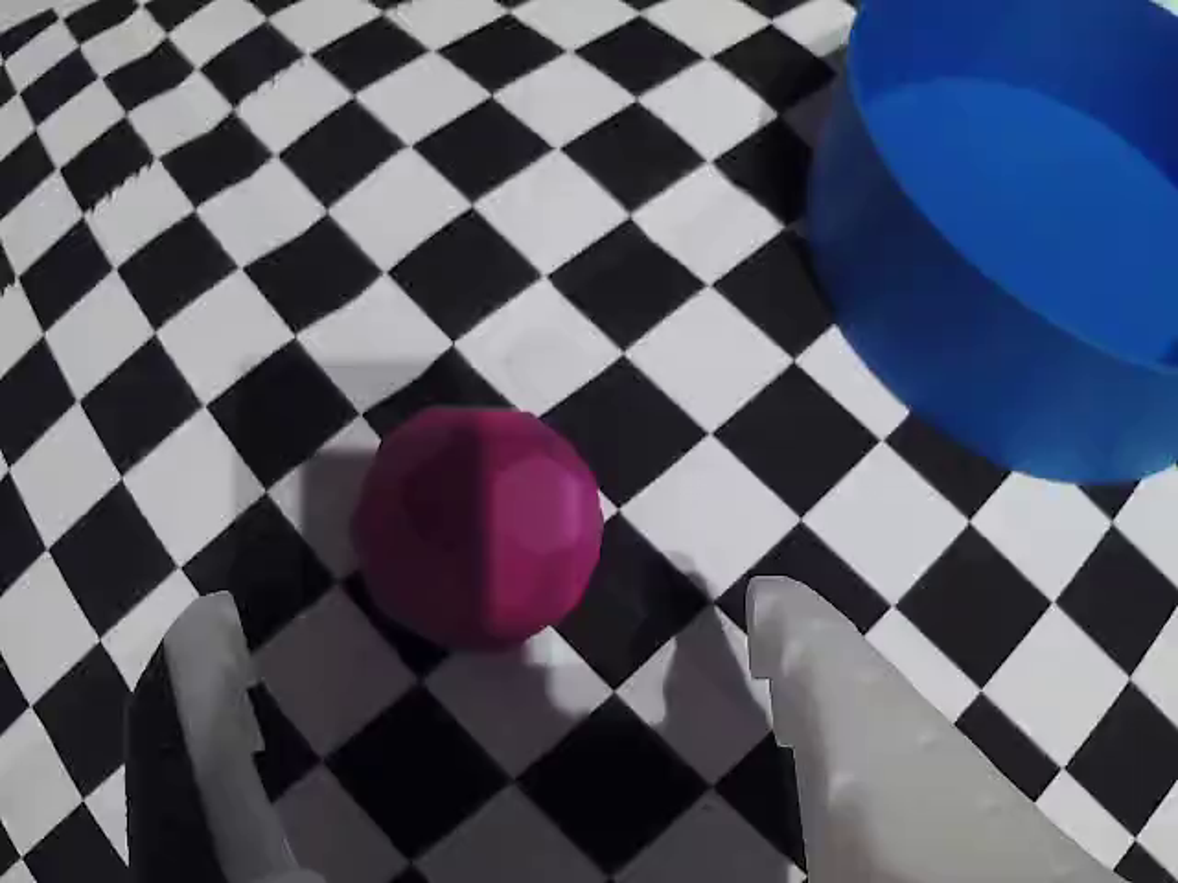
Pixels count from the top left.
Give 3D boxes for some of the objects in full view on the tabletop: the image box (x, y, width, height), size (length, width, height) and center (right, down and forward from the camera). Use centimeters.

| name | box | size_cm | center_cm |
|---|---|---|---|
| magenta ball | [352, 408, 250, 241] | [3.1, 2.8, 3.2] | [-1.4, 1.4, 13.5] |

